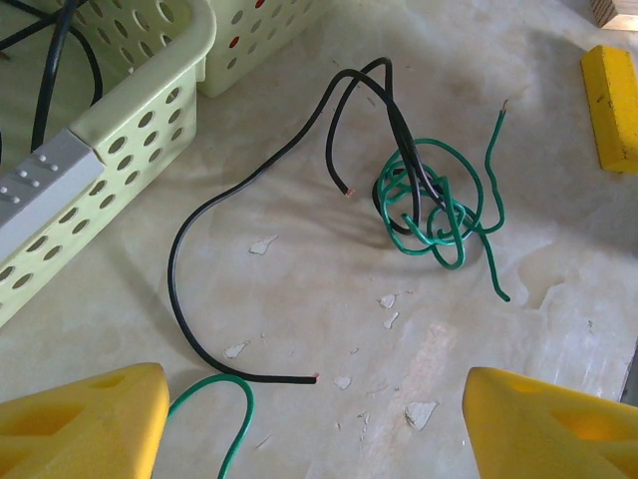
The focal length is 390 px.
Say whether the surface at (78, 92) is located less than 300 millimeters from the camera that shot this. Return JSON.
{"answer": true}
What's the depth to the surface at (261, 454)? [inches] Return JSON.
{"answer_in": 6.9}
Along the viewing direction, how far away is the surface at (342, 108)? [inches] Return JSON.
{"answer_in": 9.0}
